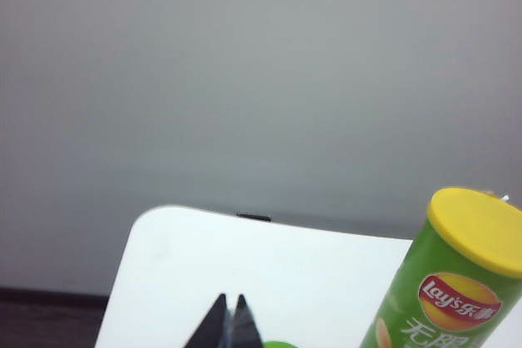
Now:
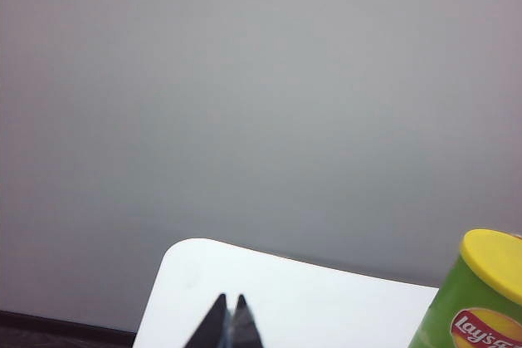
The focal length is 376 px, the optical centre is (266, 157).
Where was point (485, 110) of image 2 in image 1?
[461, 57]
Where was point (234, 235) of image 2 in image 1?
[212, 198]
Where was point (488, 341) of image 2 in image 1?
[456, 305]
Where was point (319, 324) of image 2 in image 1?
[294, 286]
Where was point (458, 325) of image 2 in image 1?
[426, 291]
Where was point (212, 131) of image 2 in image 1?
[180, 93]
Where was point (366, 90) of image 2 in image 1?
[339, 41]
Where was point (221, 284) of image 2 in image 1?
[193, 254]
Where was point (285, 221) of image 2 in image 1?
[262, 181]
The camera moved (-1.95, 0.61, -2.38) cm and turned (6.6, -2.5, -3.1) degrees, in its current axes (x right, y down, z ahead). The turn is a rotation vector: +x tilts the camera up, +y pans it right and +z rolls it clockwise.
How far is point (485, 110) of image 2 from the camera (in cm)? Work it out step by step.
In image 1: (461, 57)
Lens distortion: small
Corrected for the turn = (461, 57) rotated by (-6.6, 2.5, 3.1) degrees = (482, 111)
Shift in x = 482 - 485 = -3 px, too small to triangulate
Estimated depth ≈ 77.4 cm
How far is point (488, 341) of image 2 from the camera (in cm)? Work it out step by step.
In image 1: (456, 305)
Lens distortion: small
Corrected for the turn = (456, 305) rotated by (-6.6, 2.5, 3.1) degrees = (478, 374)
Shift in y = 374 - 341 = 33 px
Pixels from centre = 374 - 157 = 217 px
Depth = (focal length · move down - pixels from centre · move ahead) / shift = (376 · 0.61 - 217 · (-2.38)) / 33 = (229.36 - (-516.46)) / 33 = 745.82 / 33 = 22.6 cm
